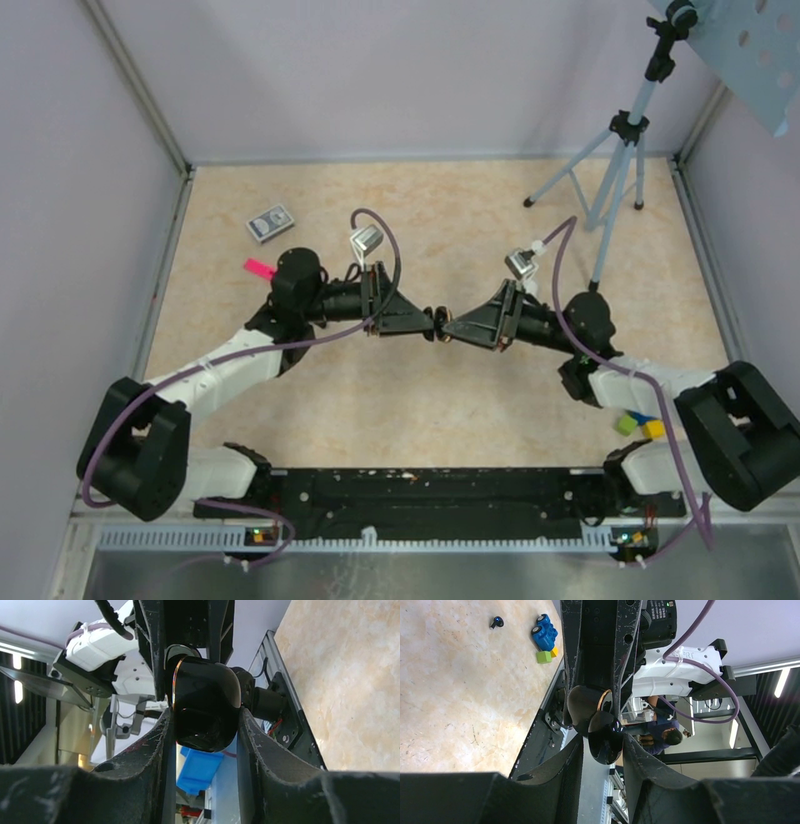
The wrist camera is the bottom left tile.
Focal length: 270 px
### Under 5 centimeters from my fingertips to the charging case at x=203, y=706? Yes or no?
yes

